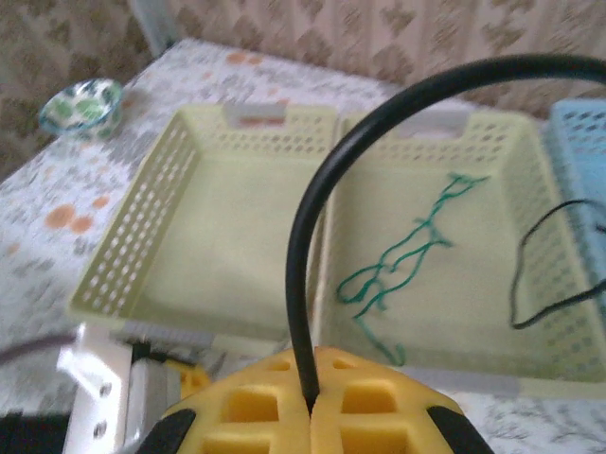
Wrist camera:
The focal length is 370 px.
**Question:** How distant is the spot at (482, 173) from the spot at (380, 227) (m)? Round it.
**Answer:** About 0.15 m

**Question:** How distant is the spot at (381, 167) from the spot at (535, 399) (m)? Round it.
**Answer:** About 0.30 m

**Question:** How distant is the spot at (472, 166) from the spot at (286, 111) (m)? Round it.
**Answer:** About 0.24 m

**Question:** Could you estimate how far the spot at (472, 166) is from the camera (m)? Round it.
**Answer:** About 0.45 m

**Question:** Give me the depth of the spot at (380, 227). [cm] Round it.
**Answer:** About 43 cm

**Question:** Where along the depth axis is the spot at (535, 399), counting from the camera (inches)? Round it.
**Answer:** About 12 in

